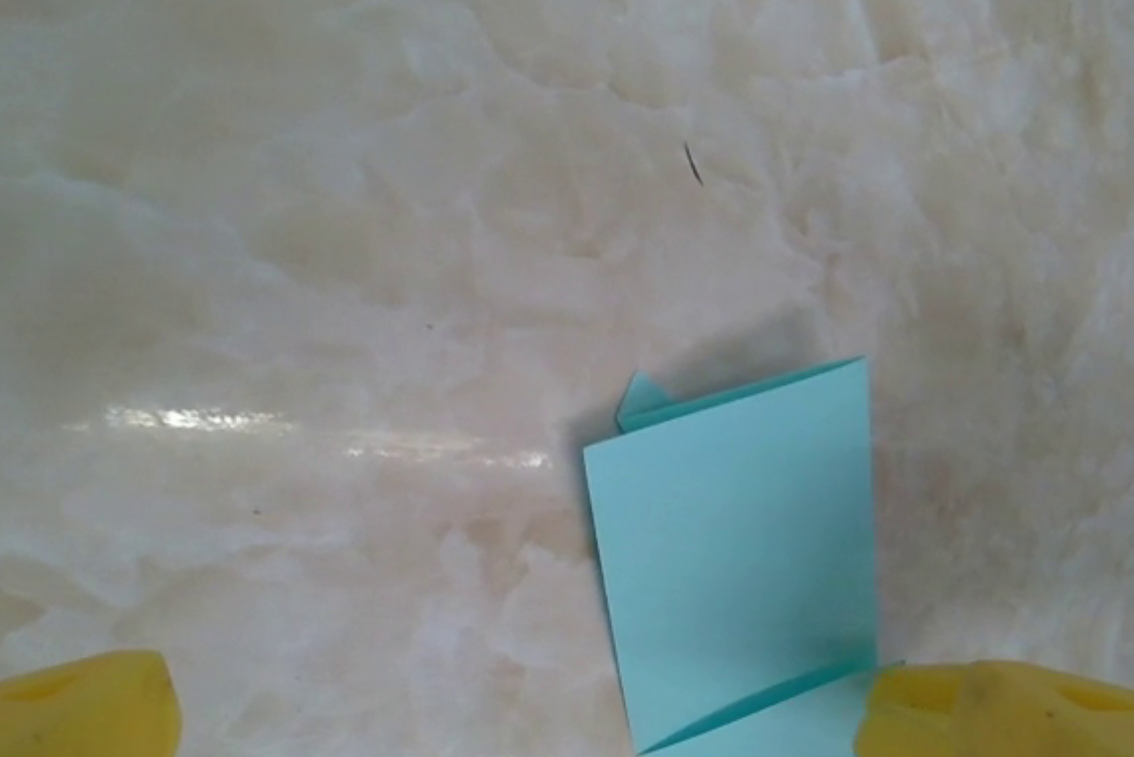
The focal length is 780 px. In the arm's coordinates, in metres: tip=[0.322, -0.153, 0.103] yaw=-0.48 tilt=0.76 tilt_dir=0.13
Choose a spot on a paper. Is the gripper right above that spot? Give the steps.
Paper: at (727, 497)
Going straight down, the gripper lands at: (302, 555)
Error right in the picture ≈ 0.118 m
Error up in the picture ≈ 0.003 m
Picture right, in the arm's axes = (cos(yaw), sin(yaw)) = (cos(-0.48), sin(-0.48)) = (0.887, -0.462)
Picture up, in the arm's axes = (-sin(yaw), cos(yaw)) = (0.462, 0.887)
Move = error right * picture right + error up * picture up = 0.118 * (0.887, -0.462) + 0.003 * (0.462, 0.887) = (0.106, -0.052) m
Target = tip + move = (0.322, -0.153) + (0.106, -0.052) = (0.428, -0.205) m
Distance to move = sqrt(0.106^2 + (-0.052)^2) = 0.118 m
Lined up (within 0.02 m)? 0.118 >= 0.02, so no
